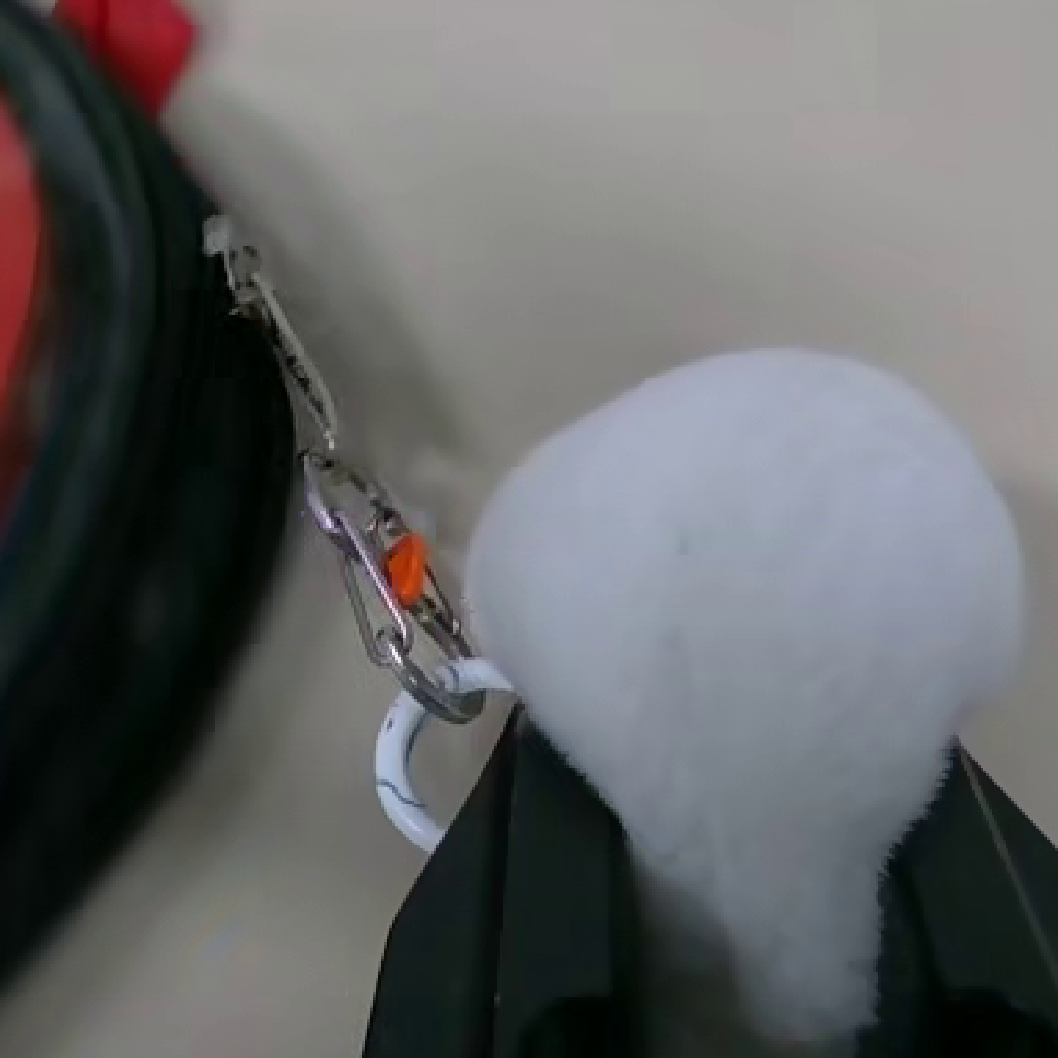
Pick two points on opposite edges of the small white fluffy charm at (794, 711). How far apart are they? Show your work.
Real size ~ 3.9 cm
Endpoints: (669, 375), (878, 937)
Apparent size = sqrt((878 - 669)**2 + (937 - 375)**2) = 600 px
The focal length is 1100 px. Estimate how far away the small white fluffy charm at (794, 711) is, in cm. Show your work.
Depth = focal length * real size / apparent size = 1100 * 3.9 / 600 = 7.2 cm
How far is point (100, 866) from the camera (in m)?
0.11
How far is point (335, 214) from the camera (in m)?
0.15
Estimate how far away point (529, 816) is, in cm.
6.5
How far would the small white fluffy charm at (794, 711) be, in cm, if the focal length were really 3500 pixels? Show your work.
Depth = focal length * real size / apparent size = 3500 * 3.9 / 600 = 22.8 cm
